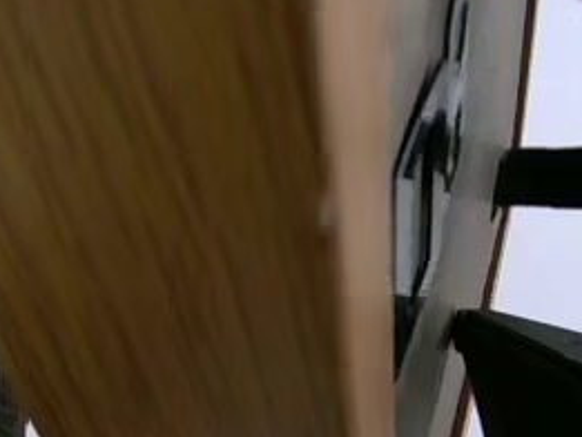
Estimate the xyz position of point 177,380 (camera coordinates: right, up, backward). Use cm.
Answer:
(-0.8, -1.1, -6.0)

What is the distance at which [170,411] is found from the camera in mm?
62

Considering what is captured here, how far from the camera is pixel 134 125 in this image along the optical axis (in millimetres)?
48

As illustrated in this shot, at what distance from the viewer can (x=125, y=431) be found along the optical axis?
0.210 feet

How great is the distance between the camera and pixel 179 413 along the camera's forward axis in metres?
0.06

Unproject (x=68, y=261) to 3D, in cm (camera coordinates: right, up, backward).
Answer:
(-1.4, -0.3, -5.5)

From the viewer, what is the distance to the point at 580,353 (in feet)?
0.28

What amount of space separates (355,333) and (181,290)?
1.2cm

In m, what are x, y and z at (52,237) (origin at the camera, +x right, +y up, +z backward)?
(-0.015, -0.001, -0.054)

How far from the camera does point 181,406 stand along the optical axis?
62 mm

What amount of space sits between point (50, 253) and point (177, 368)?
0.01 m

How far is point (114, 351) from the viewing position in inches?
2.32

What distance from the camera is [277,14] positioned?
0.142ft

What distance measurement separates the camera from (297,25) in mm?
44

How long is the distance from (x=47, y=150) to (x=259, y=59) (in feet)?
0.05
